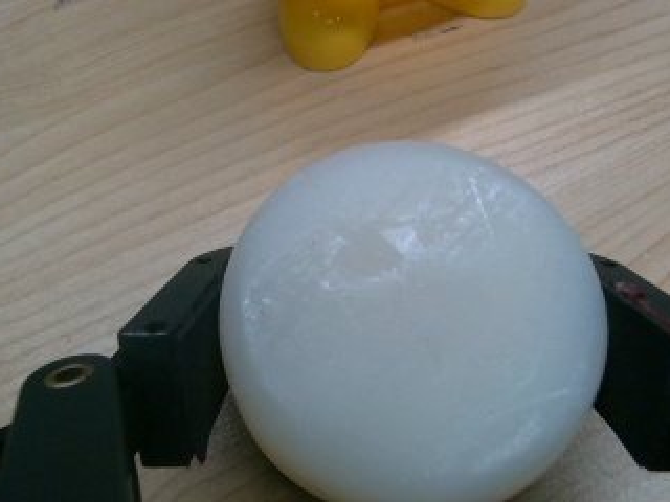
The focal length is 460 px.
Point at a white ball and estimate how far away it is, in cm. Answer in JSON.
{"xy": [413, 314], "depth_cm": 6.5}
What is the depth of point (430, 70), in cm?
14.5
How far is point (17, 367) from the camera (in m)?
0.105
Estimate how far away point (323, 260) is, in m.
0.067
